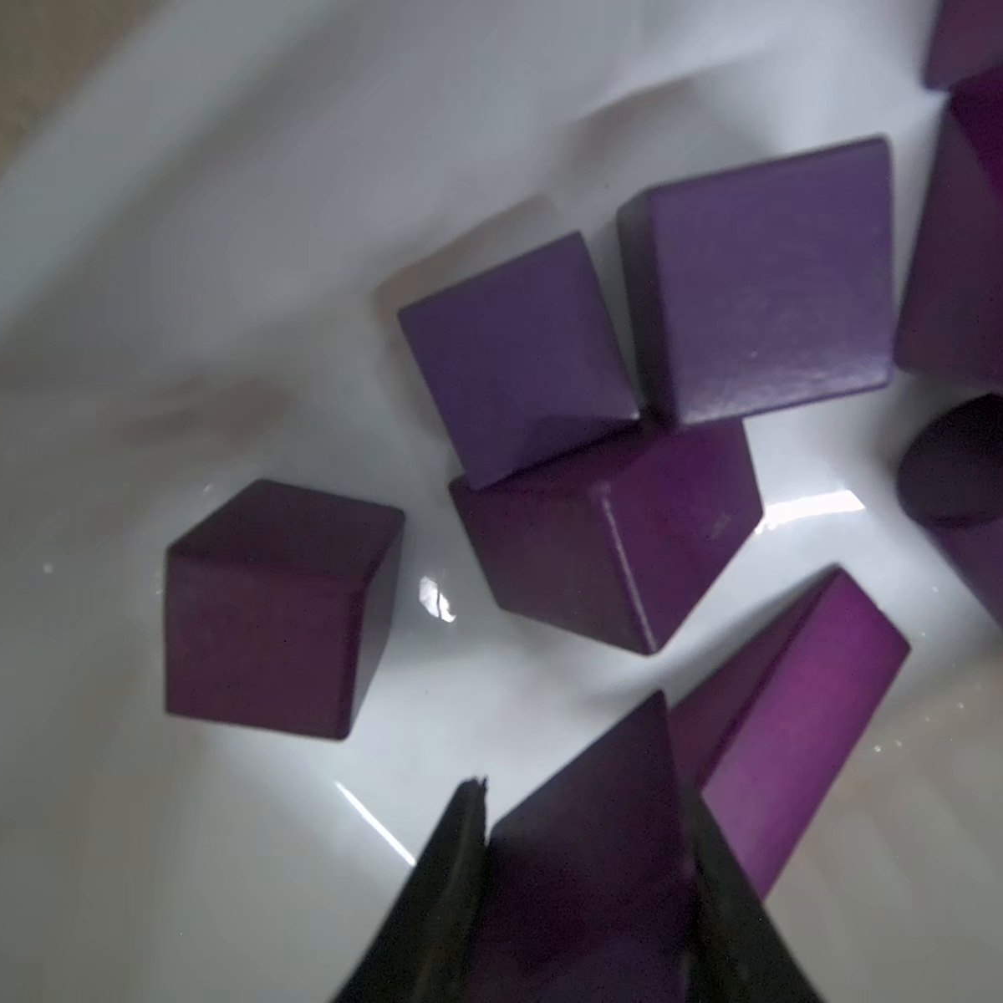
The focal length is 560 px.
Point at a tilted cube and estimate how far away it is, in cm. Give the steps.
Location: (514, 355)
Edges: (433, 400), (611, 327)
Apparent size = sqrt((611 - 433)^2 + (400 - 327)^2) = 192 px
True size: about 2.9 cm
Depth = focal length * true size / apparent size = 560 * 2.9 / 192 = 8.5 cm
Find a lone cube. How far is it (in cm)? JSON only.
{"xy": [278, 608], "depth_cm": 8.3}
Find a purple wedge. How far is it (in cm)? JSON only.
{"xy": [792, 721], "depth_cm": 11.4}
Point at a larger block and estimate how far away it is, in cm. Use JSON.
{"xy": [766, 279], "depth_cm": 7.1}
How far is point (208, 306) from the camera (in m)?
0.099
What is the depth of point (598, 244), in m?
0.097
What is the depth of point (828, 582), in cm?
11.7
